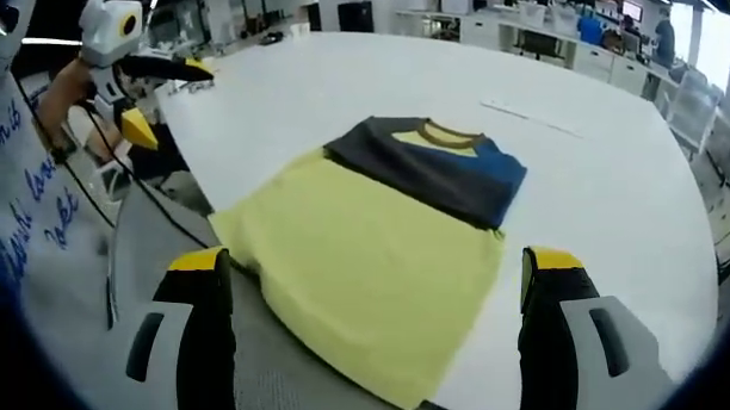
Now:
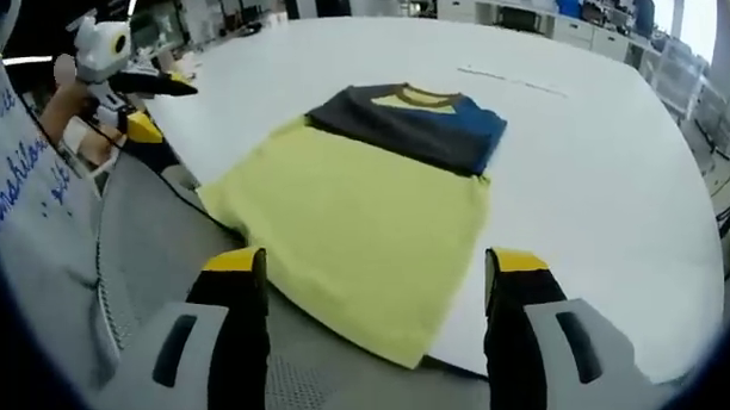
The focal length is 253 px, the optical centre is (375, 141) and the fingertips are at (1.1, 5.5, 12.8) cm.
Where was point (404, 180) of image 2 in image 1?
[421, 229]
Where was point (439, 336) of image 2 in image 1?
[443, 383]
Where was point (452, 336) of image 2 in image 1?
[453, 385]
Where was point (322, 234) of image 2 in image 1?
[337, 279]
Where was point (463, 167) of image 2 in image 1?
[480, 219]
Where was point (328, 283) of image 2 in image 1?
[341, 327]
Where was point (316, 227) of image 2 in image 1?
[331, 272]
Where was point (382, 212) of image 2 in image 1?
[396, 262]
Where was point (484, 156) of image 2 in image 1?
[502, 208]
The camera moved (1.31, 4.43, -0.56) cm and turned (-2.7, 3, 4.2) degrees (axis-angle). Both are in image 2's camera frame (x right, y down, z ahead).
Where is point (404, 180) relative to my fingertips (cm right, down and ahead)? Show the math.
Match in image 1: (421, 229)
Lens distortion: too large to triangulate
Estimated depth ~ 32.0 cm
Right of the camera = (x - centre x) * depth / focal length = (404 - 375) * 32.0 / 253 = 3.7 cm
Down from the camera = (y - centre y) * depth / focal length = (180 - 141) * 32.0 / 253 = 4.9 cm
Offset = (right, down, depth) - fingertips = (3.7, 4.9, 32.0) - (1.1, 5.5, 12.8) = (2.6, -0.6, 19.2) cm
Is that point where the fingertips would close? no
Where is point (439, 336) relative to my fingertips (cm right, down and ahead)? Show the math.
Match in image 1: (443, 383)
Lens distortion: too large to triangulate
Estimated depth ~ 16.6 cm
Right of the camera ~ 5.5 cm
Down from the camera ~ 16.9 cm
Offset = (right, down, depth) - fingertips = (5.5, 16.9, 16.6) - (1.1, 5.5, 12.8) = (4.4, 11.4, 3.8) cm
Is that point where the fingertips would close? no
